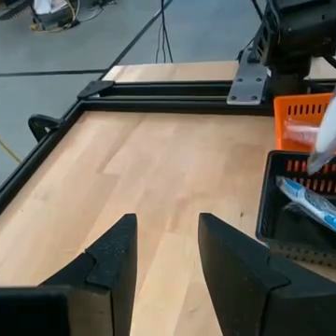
From the hand camera's perspective, the black basket at (320, 250) is offset from the gripper centerline by 3.8 inches down.
In the gripper's forward direction, the gap from the tips to the black basket at (320, 250) measures 4.7 inches.
For alignment with the black basket at (320, 250), the direction of travel is right.
